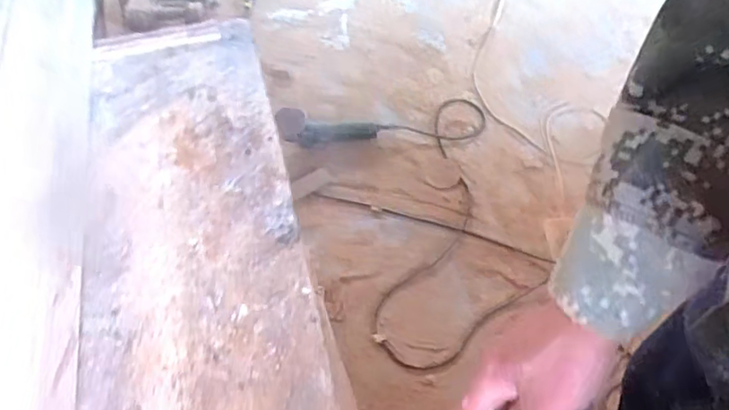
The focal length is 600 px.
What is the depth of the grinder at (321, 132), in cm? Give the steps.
Opposite edges: (274, 116), (376, 136)
Physical span ≈ 27.6 cm
Apparent span = √((376 - 274)² + (136 - 116)²) = 104 px
Distance from the camera = focal length · physical span / apparent span = 600 · 27.6 / 104 = 159.2 cm
